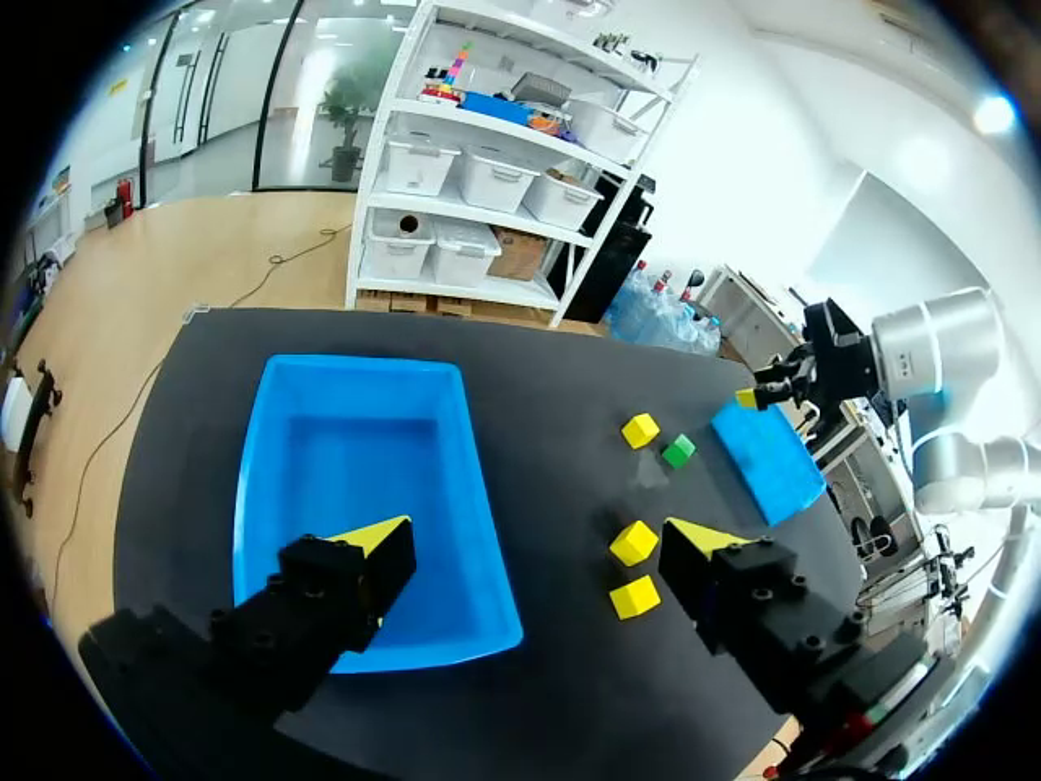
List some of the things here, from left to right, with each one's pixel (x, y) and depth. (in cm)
blue plastic tray: [334, 445], 26.2 cm
cardboard box: [371, 301], 143.3 cm
white plastic bin: [391, 253], 128.7 cm
white plastic bin: [418, 163], 103.8 cm
white storage shelf: [449, 202], 119.8 cm
white plastic bin: [462, 254], 141.4 cm
white plastic bin: [493, 179], 118.8 cm
cardboard box: [521, 257], 167.6 cm
white storage shelf: [537, 293], 178.1 cm
white plastic bin: [552, 200], 134.0 cm
white plastic bin: [601, 129], 111.6 cm
plastic water bottle: [635, 283], 189.5 cm
yellow cube: [636, 541], 29.1 cm
yellow cube: [636, 597], 25.2 cm
yellow cube: [641, 428], 41.0 cm
green cube: [680, 449], 41.4 cm
blue plastic tray: [773, 461], 42.9 cm

